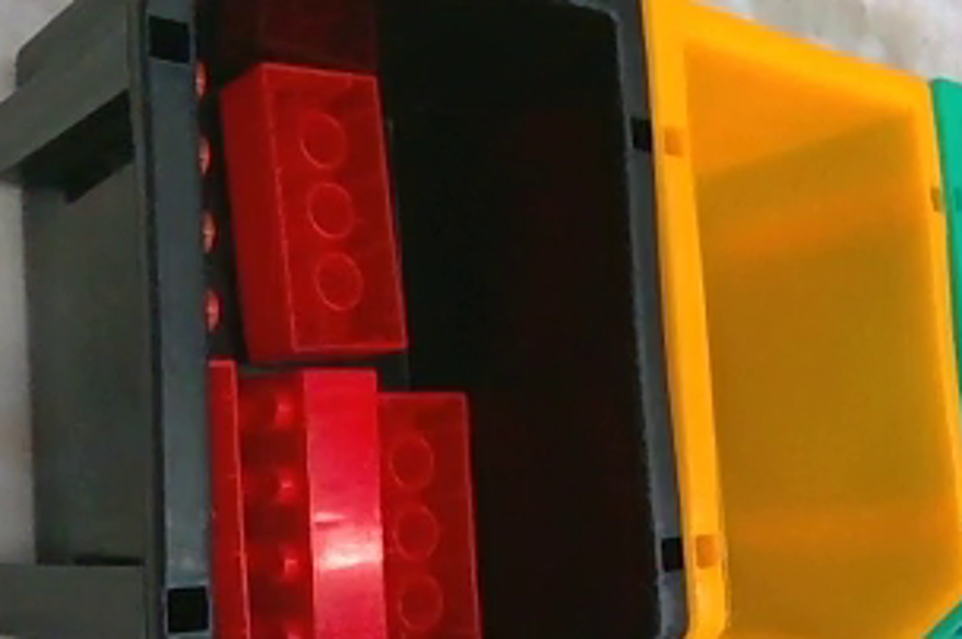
Query: Could you tell me whether the red lego at 305,131 would fit into a gap 6 cm wide?
Result: yes
Query: Give me a length estimate for the red lego at 305,131. (in cm)
Result: 6.4 cm
Query: How far off is the red lego at 305,131 from whoever took this picture? (in cm)
Result: 27.6 cm
Query: Which one is more in the foreground, the black container or the orange-yellow bin?
Result: the black container
Query: Checking: how far is the red lego at 305,131 from the black container at 507,52? (in cm)
Result: 4.8 cm
